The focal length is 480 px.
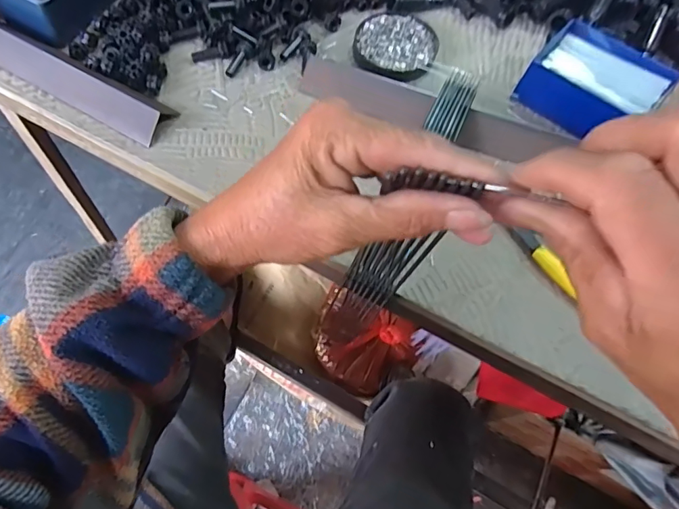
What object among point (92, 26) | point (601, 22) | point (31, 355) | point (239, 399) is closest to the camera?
point (31, 355)

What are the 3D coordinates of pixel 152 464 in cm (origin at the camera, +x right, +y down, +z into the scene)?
(-20.4, 22.9, 48.6)

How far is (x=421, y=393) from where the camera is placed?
1.860 ft

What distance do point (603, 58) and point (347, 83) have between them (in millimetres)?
245

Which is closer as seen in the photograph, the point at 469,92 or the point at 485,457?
the point at 469,92

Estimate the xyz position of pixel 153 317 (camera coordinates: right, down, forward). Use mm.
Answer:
(-87, 29, 209)

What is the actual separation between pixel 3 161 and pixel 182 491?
1.340 metres

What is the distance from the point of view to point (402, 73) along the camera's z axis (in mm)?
509

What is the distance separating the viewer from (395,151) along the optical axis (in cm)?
18.5

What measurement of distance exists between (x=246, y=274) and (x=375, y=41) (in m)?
0.707

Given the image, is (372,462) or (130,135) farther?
(372,462)

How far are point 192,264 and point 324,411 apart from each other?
991 mm

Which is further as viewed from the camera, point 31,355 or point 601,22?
point 601,22

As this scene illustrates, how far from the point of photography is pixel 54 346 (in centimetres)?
19.3

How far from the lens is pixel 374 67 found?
20.07 inches

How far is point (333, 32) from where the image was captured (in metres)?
0.532

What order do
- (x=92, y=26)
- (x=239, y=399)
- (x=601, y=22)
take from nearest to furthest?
(x=92, y=26) < (x=601, y=22) < (x=239, y=399)

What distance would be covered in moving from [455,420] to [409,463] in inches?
2.81

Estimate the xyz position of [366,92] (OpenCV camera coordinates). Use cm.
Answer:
(2.2, -16.3, 49.3)

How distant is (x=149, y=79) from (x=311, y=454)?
905 mm

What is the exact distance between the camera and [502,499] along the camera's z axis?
918 millimetres

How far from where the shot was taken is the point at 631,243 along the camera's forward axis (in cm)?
14.7

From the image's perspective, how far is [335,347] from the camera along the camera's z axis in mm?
1061
